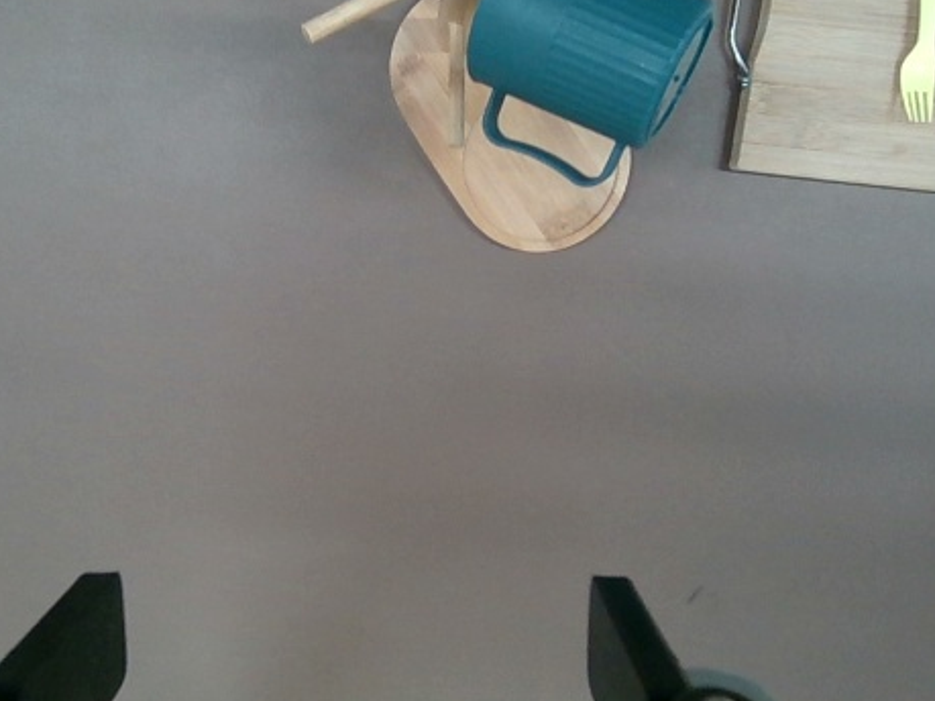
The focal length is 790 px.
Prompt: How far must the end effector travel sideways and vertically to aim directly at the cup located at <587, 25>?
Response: Roughly 3 inches to the right and 7 inches up.

